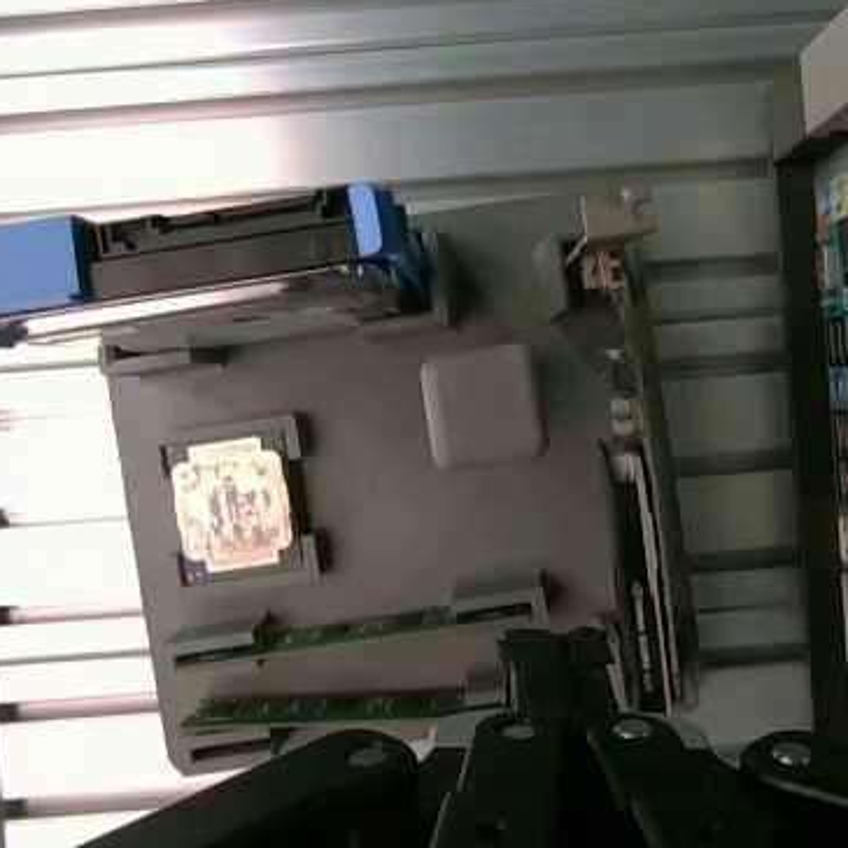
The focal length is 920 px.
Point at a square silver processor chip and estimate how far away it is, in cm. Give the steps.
Pixel: (229, 490)
Endpoints: (223, 443), (241, 570)
Apparent span = sqrt((241 - 223)^2 + (570 - 443)^2) = 128 px
Real span ≈ 4.9 cm
Depth = focal length * real span / apparent span = 920 * 4.9 / 128 = 35.2 cm
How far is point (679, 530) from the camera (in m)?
0.362
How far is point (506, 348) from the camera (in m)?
0.229
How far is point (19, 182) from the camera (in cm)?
37.3
